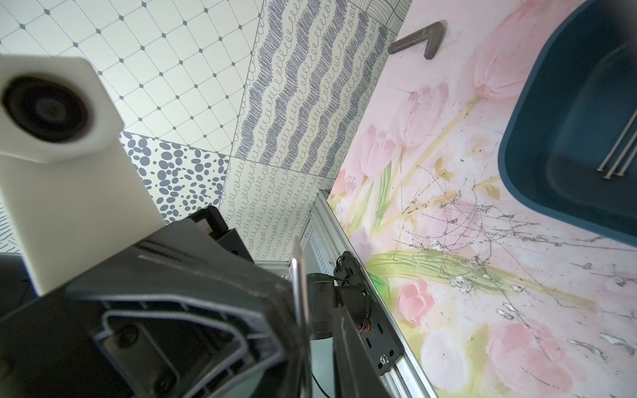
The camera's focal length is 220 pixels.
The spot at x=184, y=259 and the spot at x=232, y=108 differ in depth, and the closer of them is the spot at x=184, y=259.
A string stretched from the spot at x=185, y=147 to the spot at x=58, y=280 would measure 0.45 meters.
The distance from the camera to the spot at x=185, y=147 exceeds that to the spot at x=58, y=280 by 0.39 meters.
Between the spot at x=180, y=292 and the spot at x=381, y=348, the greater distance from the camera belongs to the spot at x=381, y=348.
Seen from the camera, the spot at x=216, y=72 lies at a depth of 0.42 meters.
